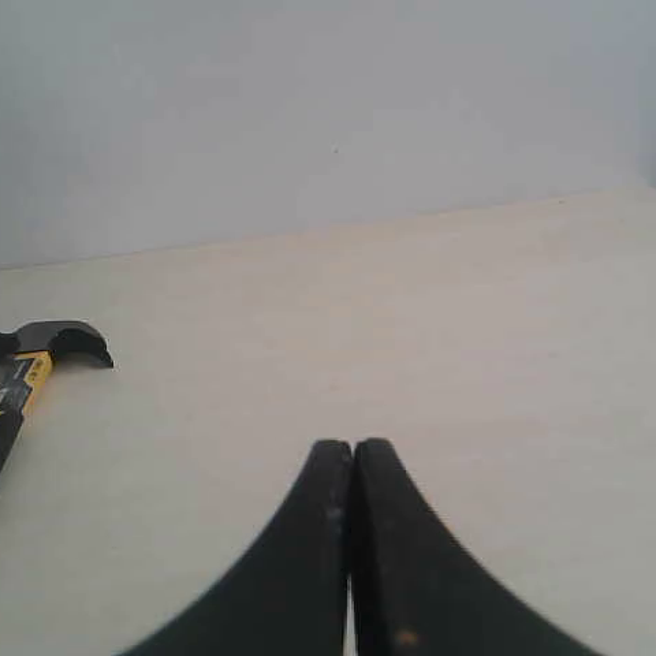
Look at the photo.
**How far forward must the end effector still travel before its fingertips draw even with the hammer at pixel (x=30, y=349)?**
358 millimetres.

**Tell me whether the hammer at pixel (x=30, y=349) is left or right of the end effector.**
Left.

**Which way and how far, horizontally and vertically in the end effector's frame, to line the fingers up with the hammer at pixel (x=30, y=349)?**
Left: 232 millimetres and down: 133 millimetres.

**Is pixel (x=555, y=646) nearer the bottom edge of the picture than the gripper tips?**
Yes.

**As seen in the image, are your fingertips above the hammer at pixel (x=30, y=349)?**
No.

